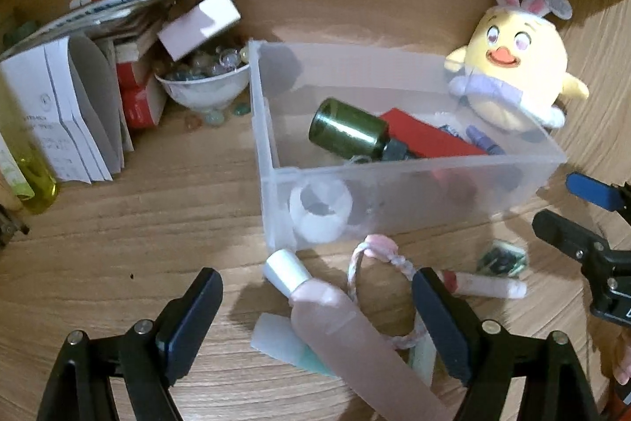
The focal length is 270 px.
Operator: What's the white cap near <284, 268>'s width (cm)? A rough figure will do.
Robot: Looks like 2 cm.
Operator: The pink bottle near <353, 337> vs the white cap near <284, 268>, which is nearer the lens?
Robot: The pink bottle sits closer.
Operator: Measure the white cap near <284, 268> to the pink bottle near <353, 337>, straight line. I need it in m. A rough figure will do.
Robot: Straight line: 0.05 m.
